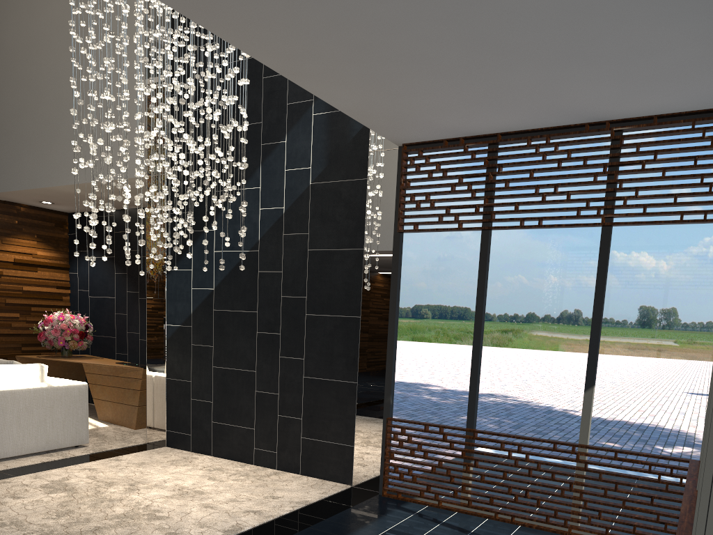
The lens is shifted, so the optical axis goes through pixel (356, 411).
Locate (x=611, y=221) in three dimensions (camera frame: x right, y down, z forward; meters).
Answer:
(1.68, -1.26, 3.96)

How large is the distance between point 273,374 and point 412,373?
56.4 inches

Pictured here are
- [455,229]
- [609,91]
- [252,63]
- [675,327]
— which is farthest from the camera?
[252,63]

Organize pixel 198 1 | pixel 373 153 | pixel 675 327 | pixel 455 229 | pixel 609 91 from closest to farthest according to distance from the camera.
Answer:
pixel 198 1 < pixel 609 91 < pixel 675 327 < pixel 455 229 < pixel 373 153

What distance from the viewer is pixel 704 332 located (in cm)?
381

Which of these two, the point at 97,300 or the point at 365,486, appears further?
the point at 97,300

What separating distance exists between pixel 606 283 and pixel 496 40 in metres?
1.83

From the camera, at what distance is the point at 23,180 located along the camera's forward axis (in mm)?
7213

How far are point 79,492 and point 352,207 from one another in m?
3.18

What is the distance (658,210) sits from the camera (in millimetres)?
3868

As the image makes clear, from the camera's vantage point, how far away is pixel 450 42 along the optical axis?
9.52 feet

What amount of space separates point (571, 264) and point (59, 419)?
16.0 feet

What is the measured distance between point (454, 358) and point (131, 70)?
4.55 metres

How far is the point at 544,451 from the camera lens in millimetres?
4402

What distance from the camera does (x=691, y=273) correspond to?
3.81m

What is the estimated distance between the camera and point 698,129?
3623 millimetres

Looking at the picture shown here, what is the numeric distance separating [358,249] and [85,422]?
3.38 m

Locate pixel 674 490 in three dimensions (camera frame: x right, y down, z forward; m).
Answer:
(2.07, 0.51, 3.92)

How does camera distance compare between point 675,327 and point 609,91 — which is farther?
point 675,327

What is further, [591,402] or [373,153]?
[373,153]

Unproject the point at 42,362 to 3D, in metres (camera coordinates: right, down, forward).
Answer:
(-4.41, -0.69, 8.43)

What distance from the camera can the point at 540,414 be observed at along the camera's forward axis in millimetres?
4388

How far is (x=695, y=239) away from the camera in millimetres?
3783
